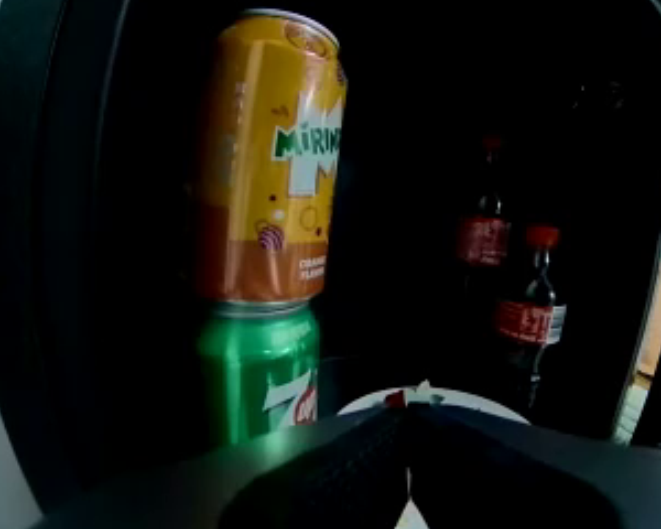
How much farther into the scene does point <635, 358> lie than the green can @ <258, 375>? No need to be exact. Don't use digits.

seventy-two millimetres

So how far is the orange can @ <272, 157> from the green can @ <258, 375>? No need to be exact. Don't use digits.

eighty millimetres

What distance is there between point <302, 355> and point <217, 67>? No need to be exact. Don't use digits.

one hundred thirteen millimetres

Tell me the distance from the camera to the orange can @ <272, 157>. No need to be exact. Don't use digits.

one hundred nine millimetres

